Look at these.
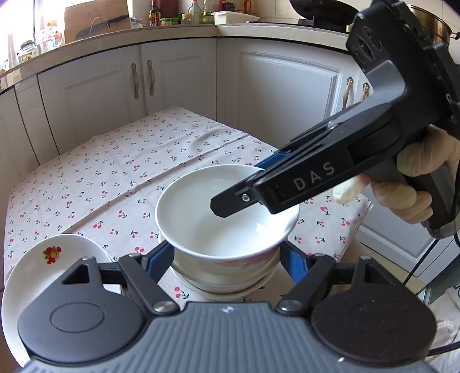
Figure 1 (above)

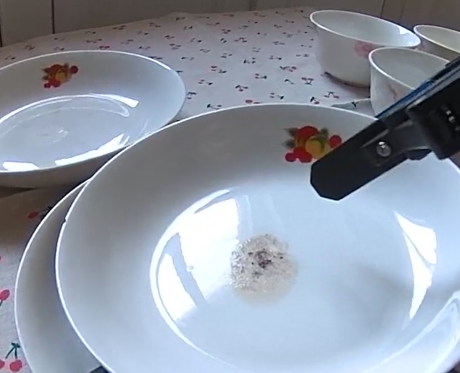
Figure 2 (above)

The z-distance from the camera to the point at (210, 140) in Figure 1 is 45.3 cm.
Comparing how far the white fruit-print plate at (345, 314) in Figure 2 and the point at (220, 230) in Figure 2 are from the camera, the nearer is the white fruit-print plate at (345, 314) in Figure 2.
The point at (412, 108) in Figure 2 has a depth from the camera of 12.7 cm.
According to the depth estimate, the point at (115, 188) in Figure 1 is 33.8 cm from the camera.
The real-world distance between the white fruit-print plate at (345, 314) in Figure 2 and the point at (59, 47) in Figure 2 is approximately 42.8 cm.
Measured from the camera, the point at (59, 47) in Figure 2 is 46.5 cm away.
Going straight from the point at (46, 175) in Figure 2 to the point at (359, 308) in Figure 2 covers 17.6 cm.
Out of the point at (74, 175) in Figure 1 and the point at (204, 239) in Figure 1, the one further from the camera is the point at (74, 175) in Figure 1.
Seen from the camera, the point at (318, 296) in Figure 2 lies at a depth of 17.6 cm.
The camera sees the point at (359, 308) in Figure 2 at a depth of 16.7 cm.
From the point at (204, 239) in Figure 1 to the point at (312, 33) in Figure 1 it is 67.3 cm.
